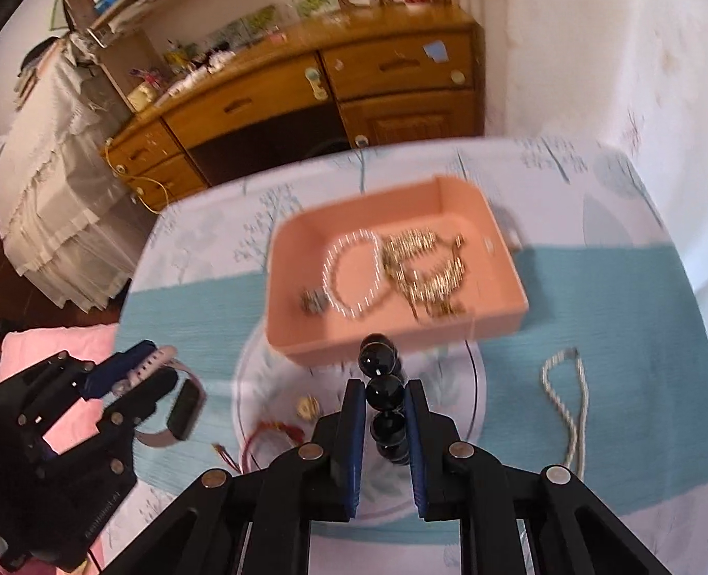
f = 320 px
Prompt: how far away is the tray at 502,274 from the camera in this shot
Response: It's roughly 18.5 cm from the lens.

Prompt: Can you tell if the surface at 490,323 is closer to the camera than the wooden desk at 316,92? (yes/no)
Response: Yes.

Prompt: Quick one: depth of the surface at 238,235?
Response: Looks like 31.4 cm.

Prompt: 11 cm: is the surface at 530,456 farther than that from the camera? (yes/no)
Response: Yes.

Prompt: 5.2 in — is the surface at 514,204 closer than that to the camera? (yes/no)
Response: No.

